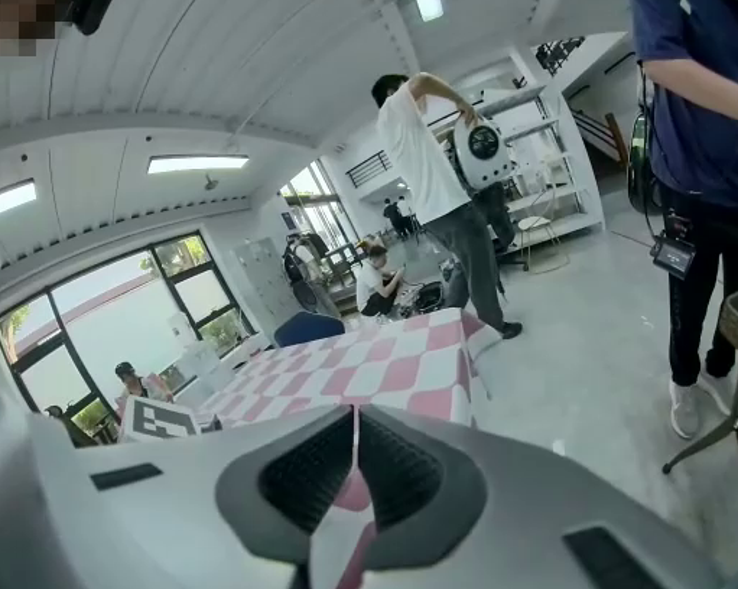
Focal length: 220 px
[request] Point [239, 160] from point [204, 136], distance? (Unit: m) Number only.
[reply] 0.49
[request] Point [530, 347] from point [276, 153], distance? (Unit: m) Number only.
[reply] 3.98
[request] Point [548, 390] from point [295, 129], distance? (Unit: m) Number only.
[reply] 3.90
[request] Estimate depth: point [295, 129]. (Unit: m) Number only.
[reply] 2.61
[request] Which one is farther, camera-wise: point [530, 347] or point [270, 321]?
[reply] point [270, 321]
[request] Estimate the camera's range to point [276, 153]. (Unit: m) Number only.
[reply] 2.94
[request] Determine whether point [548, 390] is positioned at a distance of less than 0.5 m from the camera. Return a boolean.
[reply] false
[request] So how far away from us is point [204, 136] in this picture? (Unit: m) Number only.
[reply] 1.71
